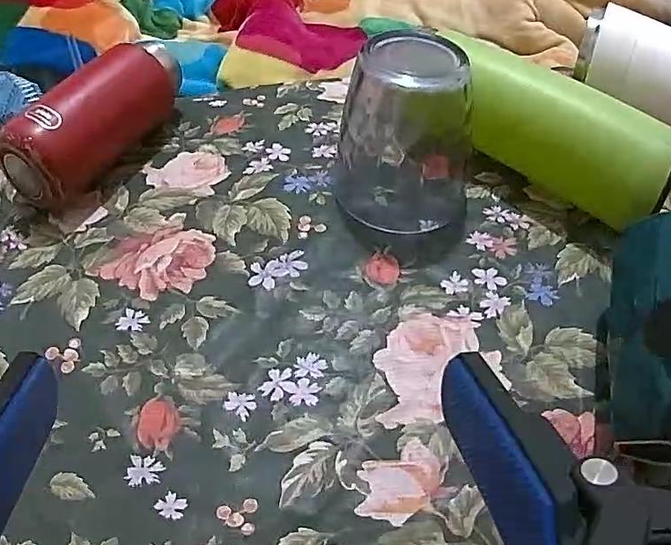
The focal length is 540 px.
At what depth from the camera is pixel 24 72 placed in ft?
1.686

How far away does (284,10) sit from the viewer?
581 mm

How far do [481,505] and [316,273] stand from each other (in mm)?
130

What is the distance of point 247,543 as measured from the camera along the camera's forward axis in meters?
0.175

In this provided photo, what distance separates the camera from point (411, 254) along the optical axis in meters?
0.265

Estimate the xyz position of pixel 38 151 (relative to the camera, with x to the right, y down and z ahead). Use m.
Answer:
(-0.149, -0.059, 0.240)

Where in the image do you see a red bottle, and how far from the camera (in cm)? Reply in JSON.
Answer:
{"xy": [85, 128], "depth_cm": 26.2}

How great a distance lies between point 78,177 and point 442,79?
19.4 cm

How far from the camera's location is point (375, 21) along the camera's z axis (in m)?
0.634

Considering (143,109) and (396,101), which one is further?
(143,109)

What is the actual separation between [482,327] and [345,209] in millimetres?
94

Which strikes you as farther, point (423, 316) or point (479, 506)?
point (423, 316)

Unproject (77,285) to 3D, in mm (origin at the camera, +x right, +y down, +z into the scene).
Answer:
(-126, 8, 246)

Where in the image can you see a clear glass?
[401, 144]

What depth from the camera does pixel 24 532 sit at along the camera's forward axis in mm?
166

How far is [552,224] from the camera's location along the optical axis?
0.920ft

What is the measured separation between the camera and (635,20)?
283mm

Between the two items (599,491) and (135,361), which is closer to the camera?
(599,491)

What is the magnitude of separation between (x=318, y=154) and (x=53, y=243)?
0.159m
